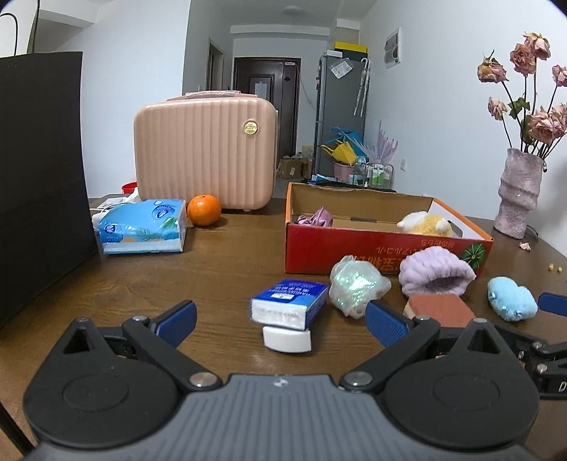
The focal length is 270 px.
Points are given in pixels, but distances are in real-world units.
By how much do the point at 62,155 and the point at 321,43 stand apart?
4856mm

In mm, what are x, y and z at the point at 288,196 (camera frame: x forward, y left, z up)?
(424, -11, 66)

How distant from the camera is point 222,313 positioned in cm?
27.1

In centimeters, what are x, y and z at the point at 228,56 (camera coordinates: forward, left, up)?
(366.3, 90.0, 304.2)

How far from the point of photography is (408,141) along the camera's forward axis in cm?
168.9

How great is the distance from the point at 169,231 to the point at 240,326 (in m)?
0.19

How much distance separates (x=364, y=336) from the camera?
9.72 inches

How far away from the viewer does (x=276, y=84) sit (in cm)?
415.2

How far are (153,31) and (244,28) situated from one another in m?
2.13

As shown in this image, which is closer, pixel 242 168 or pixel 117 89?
pixel 242 168

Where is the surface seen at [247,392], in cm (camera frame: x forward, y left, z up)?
(5.4, 0.8, -3.6)

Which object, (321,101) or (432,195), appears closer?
(432,195)

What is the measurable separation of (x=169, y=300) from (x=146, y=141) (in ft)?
1.19

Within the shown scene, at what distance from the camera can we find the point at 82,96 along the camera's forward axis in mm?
2162

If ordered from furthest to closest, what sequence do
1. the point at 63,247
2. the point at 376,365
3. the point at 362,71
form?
the point at 362,71 → the point at 63,247 → the point at 376,365

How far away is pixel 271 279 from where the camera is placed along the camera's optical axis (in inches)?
13.24

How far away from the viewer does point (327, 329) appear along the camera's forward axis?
257 mm

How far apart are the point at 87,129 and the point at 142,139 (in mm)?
2983

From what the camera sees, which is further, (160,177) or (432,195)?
(432,195)

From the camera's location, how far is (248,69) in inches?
158.41

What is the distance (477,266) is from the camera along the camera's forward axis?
33.2 centimetres

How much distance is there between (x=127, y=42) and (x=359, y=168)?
9.326ft

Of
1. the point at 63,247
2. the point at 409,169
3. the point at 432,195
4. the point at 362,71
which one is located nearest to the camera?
the point at 63,247
